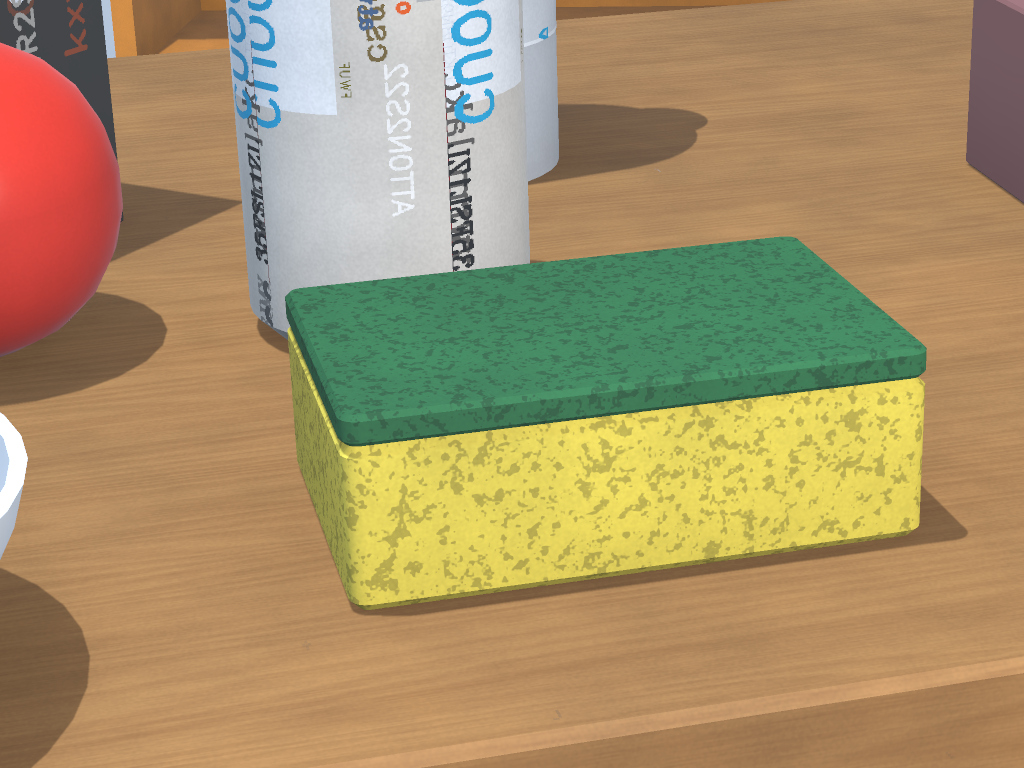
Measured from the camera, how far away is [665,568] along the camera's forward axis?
40.2 centimetres

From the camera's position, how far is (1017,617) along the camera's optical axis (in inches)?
15.00

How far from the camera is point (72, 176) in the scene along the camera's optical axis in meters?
0.488

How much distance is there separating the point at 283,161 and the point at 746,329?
13.3cm

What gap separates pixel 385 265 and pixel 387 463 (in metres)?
0.121

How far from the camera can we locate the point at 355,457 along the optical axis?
37.8 centimetres

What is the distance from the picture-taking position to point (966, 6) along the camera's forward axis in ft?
2.749

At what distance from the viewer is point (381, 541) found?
0.385 meters

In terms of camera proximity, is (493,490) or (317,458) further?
(317,458)

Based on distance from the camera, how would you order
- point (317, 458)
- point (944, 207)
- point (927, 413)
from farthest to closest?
point (944, 207)
point (927, 413)
point (317, 458)

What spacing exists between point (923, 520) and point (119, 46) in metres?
1.280

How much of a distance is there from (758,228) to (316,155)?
152 mm

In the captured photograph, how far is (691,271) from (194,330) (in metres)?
0.145

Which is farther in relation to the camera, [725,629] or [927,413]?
[927,413]

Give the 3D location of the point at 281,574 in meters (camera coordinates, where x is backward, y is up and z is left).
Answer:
(-0.406, -0.036, 0.043)

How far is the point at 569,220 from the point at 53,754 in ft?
0.945

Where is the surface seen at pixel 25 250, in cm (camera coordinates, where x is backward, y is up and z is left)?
(-48.0, 3.0, 10.8)

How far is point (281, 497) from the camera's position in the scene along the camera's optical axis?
1.435 ft

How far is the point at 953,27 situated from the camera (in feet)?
2.643

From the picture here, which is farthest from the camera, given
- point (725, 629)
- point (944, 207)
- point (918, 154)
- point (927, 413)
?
point (918, 154)

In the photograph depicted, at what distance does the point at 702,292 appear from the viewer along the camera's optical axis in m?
0.429

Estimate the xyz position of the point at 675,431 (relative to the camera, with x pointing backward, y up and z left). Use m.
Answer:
(-0.391, -0.009, -0.029)

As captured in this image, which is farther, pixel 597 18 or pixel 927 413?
pixel 597 18
